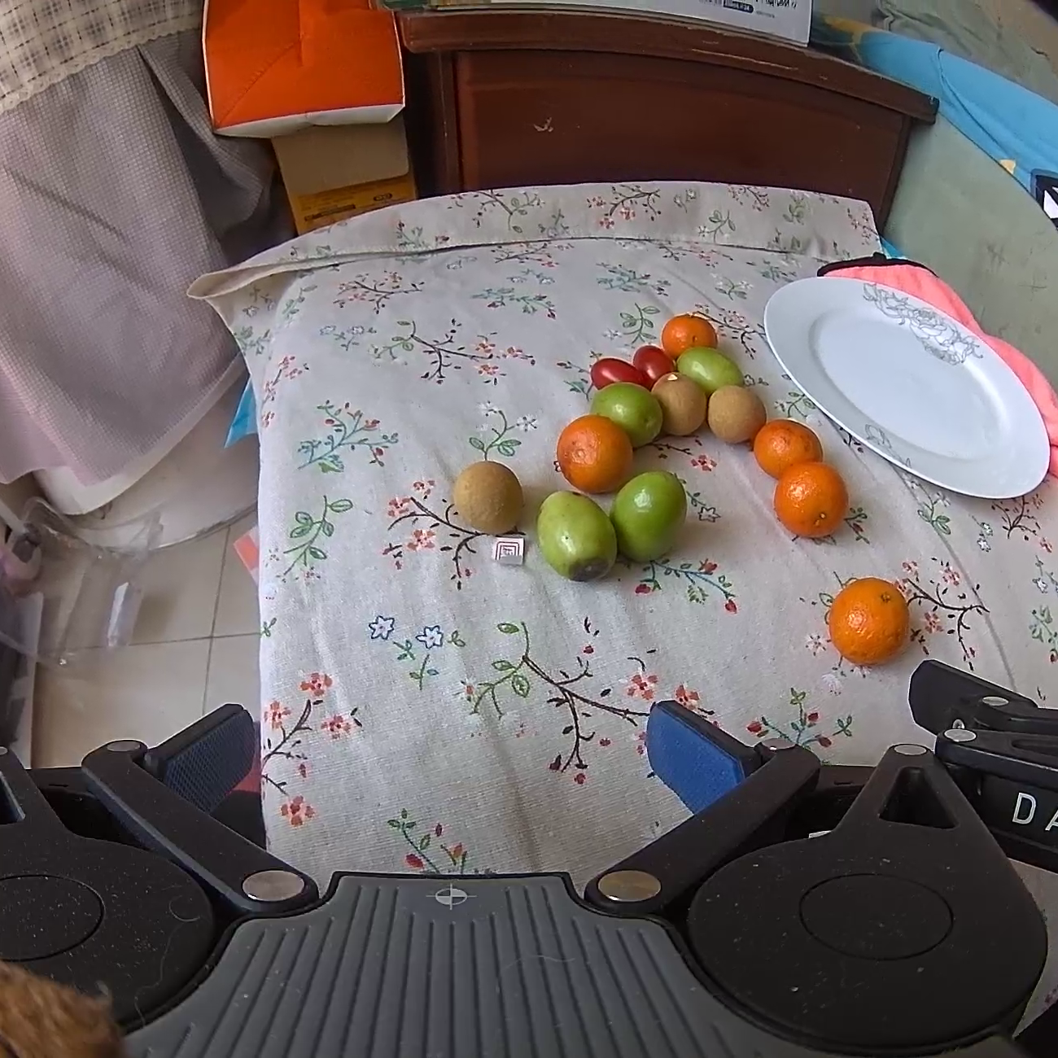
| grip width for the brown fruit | 2.7 centimetres. |
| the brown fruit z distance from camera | 22.8 centimetres. |
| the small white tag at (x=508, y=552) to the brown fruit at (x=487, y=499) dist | 2.3 centimetres. |
